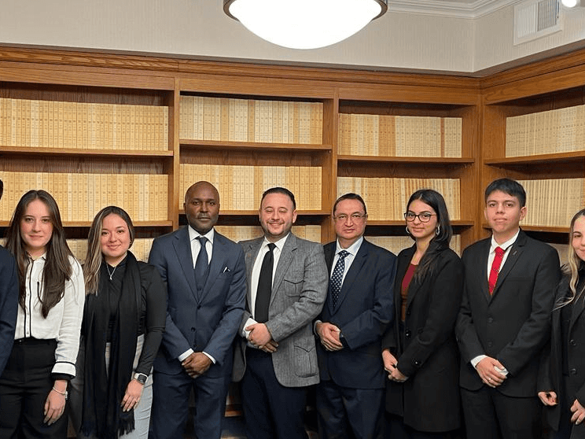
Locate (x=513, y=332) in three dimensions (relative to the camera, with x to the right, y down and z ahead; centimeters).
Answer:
(104, 53, 354)

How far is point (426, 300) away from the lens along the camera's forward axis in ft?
12.2

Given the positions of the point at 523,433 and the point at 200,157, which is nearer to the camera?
the point at 523,433

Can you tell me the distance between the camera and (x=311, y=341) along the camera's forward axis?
12.9 ft

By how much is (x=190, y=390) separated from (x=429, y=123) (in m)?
2.31

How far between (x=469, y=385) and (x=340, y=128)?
1.80 metres

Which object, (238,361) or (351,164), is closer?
(238,361)

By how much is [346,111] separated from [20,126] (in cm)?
209

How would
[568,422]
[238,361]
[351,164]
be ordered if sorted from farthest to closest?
1. [351,164]
2. [238,361]
3. [568,422]

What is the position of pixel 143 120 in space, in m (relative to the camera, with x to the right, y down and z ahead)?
(-0.88, -0.58, 4.27)

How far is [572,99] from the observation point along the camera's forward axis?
15.2ft

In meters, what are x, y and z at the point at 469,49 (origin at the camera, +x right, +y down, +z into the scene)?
(1.10, -1.05, 4.65)

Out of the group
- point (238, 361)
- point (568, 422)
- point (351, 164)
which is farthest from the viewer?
point (351, 164)

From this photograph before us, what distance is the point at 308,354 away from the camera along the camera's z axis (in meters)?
3.92

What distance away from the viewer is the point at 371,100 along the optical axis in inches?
181

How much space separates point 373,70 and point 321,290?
1.49 m

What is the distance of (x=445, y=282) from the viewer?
371 cm

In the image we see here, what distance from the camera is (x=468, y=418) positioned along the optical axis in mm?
3693

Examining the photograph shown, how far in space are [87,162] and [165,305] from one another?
1.24 metres

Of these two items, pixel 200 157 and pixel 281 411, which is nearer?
pixel 281 411

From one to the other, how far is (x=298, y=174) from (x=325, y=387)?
52.9 inches

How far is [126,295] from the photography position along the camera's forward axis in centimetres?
352

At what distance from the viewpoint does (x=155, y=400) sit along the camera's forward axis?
377cm
